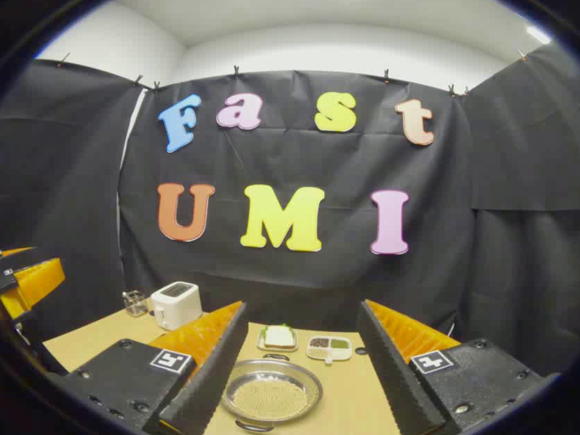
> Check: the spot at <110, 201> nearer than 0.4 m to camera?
Nope.
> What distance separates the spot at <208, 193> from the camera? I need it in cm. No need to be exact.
Roughly 103 cm from the viewpoint.
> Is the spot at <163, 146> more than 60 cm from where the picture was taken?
Yep.
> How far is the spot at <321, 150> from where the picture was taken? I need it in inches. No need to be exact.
The spot at <321, 150> sits about 39 in away.
